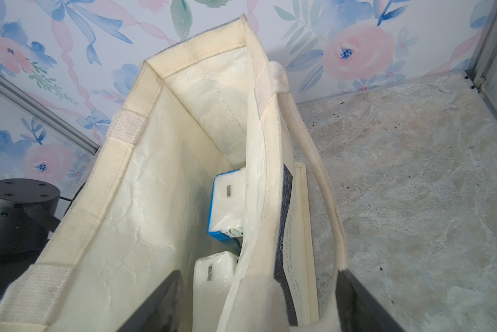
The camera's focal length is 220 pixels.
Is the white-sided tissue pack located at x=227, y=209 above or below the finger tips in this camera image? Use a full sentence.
In the camera image, the white-sided tissue pack located at x=227, y=209 is above the finger tips.

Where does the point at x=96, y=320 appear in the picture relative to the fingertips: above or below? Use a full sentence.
The point at x=96, y=320 appears below the fingertips in the picture.

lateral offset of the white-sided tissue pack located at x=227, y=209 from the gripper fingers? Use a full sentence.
To line the gripper up with the white-sided tissue pack located at x=227, y=209, it needs to move 0.055 meters to the left.

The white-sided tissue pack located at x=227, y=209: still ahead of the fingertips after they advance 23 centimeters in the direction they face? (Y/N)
N

